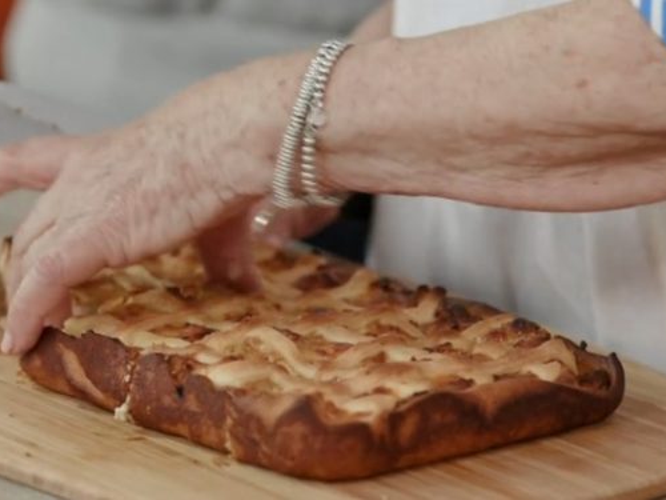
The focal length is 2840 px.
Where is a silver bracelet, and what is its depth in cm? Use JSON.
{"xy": [303, 143], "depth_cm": 114.2}
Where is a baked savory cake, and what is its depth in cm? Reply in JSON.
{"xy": [319, 366], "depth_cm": 112.6}
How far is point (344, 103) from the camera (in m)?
1.133
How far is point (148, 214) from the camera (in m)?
1.188
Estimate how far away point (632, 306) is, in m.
1.270
